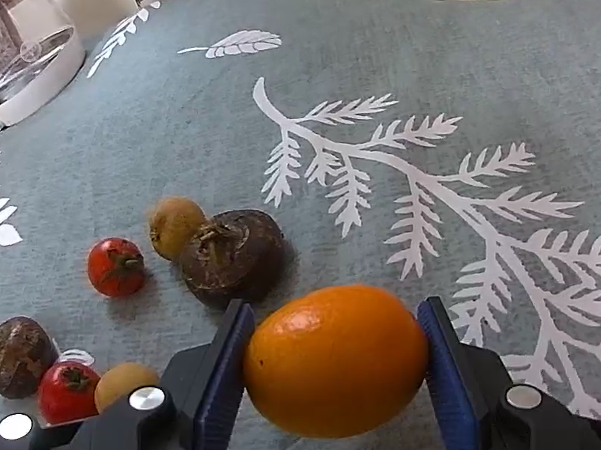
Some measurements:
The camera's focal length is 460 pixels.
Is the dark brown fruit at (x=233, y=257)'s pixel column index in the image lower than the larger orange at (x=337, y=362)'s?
yes
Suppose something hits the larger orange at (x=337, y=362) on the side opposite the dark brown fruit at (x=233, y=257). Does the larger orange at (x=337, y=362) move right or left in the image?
left
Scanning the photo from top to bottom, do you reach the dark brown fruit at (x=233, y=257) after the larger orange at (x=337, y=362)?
no
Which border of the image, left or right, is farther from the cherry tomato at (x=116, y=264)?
right
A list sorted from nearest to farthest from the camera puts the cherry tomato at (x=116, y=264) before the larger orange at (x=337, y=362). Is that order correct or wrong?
wrong
